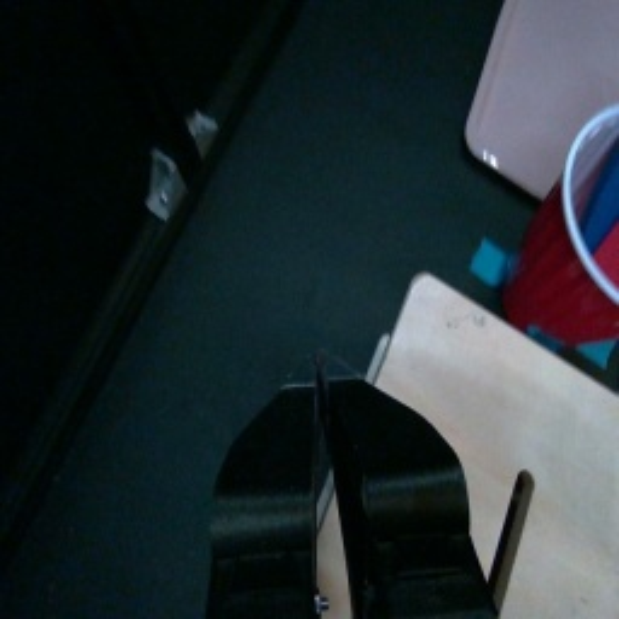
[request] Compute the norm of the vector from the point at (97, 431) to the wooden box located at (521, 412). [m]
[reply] 0.299 meters
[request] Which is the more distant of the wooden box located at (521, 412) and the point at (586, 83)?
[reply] the point at (586, 83)
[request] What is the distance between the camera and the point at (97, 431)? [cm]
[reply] 30.1 centimeters
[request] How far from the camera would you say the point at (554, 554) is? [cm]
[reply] 16.8 centimeters
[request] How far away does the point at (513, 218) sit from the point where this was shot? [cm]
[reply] 33.5 centimeters
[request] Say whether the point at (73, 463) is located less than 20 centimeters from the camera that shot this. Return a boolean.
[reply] false
